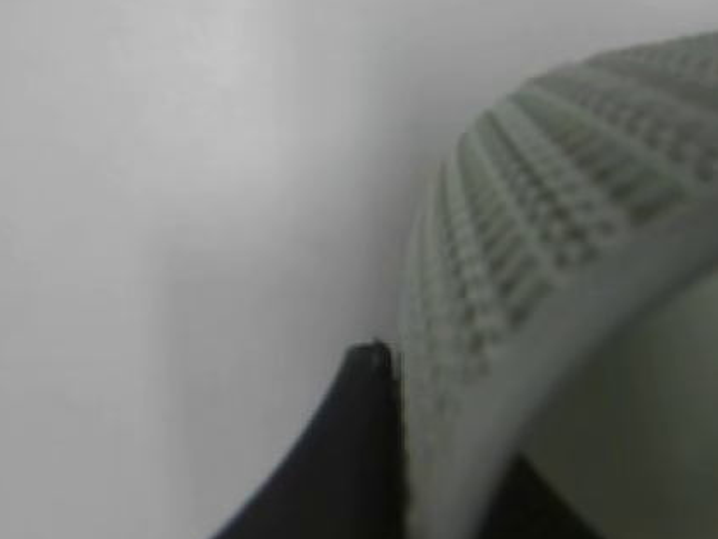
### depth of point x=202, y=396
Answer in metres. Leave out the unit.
0.219

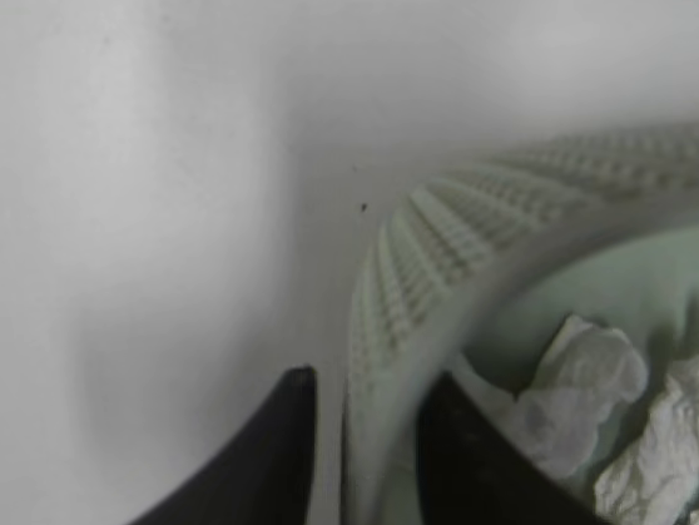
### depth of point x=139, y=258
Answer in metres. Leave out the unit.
0.146

